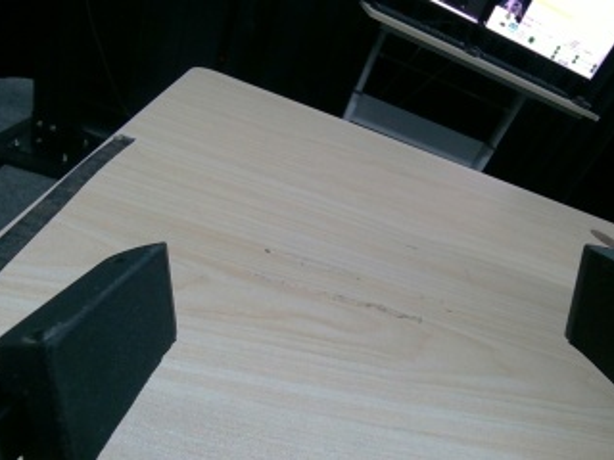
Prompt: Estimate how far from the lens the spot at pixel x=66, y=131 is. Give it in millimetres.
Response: 1286

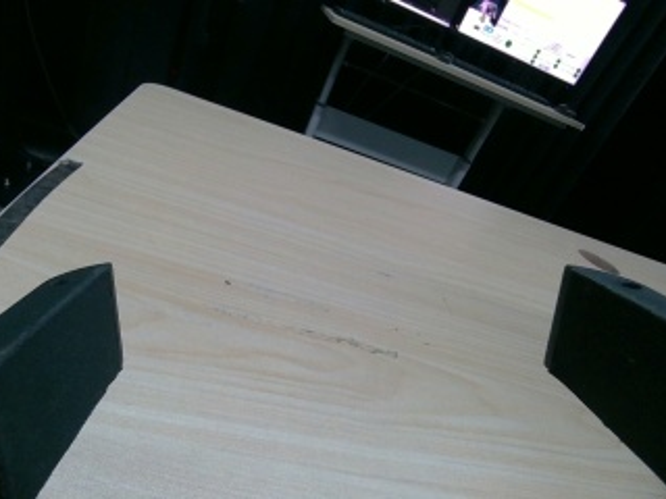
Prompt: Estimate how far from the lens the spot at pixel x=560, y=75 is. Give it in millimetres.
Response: 1938

